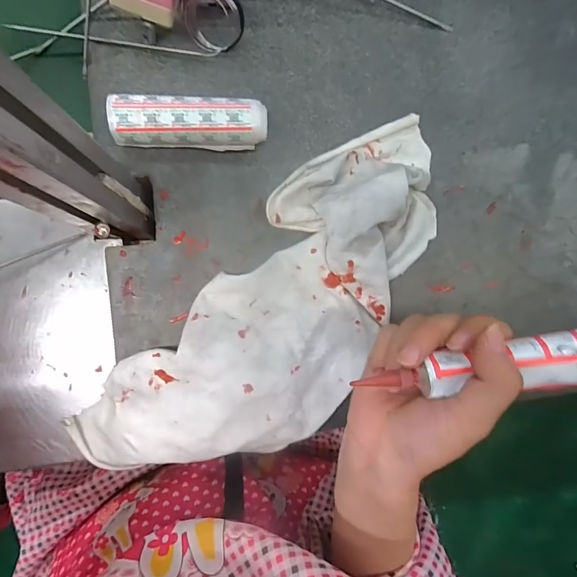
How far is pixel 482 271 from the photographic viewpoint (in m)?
0.315

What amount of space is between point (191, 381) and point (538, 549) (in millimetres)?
1365

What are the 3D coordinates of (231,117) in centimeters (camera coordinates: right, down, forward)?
(-4.3, -12.8, 26.7)

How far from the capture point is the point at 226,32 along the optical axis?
29.9cm

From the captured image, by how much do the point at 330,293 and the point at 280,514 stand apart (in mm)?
242

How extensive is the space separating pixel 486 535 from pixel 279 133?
53.89 inches

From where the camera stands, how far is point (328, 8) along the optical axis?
0.307 meters

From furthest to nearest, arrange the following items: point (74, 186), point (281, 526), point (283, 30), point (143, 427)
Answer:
point (281, 526) > point (283, 30) > point (143, 427) > point (74, 186)

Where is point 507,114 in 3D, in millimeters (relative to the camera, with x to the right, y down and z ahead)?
(196, -156, 319)

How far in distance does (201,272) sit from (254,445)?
0.489 feet

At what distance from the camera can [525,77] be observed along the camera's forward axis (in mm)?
321

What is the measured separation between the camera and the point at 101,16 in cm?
29.0

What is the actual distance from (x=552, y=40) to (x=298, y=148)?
25.5 cm

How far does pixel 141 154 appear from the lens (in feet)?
0.956

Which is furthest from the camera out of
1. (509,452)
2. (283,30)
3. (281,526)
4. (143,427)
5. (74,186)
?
(509,452)

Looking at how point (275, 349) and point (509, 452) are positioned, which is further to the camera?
point (509, 452)

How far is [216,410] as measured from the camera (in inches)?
10.98

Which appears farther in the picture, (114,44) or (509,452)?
(509,452)

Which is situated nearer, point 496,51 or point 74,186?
point 74,186

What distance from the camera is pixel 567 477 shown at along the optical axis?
107.9 cm

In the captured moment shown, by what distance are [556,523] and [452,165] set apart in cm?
130.6

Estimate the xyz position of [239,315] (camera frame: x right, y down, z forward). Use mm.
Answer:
(-40, 22, 287)

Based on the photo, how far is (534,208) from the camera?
1.036 feet
